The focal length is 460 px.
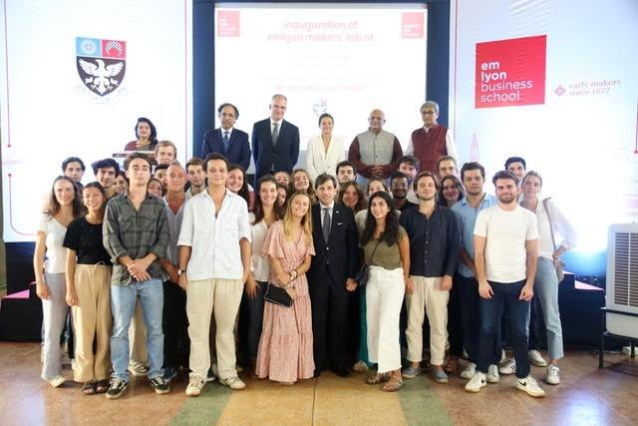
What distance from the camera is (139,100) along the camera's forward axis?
595 centimetres

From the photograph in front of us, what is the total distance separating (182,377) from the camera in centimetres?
369

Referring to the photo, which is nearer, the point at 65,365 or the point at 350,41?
the point at 65,365

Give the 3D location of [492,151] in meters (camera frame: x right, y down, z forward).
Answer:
(2.20, -0.78, 5.83)

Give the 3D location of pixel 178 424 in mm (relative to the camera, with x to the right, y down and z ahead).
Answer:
(-872, 1315, 2863)

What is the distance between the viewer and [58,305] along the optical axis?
137 inches

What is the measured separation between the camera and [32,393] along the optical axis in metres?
3.38

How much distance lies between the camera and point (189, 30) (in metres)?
5.94

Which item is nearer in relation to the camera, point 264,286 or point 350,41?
point 264,286

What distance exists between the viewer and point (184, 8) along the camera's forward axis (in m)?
5.93

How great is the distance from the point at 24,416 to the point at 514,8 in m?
6.49

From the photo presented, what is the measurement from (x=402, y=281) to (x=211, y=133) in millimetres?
2697

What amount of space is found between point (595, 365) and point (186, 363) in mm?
3563

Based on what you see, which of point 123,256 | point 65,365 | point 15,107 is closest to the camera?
point 123,256

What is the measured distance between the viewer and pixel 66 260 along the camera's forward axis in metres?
3.40

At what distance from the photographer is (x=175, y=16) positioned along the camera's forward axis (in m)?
5.94

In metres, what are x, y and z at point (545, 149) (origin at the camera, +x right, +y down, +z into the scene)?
(2.81, -0.79, 5.71)

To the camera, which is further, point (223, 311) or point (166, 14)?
point (166, 14)

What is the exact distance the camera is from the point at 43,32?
5828 millimetres

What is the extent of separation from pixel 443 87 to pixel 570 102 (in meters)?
1.54

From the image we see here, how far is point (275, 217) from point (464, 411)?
6.40 feet

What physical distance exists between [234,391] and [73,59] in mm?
4835

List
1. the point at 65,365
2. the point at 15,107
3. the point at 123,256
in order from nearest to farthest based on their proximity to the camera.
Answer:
the point at 123,256
the point at 65,365
the point at 15,107
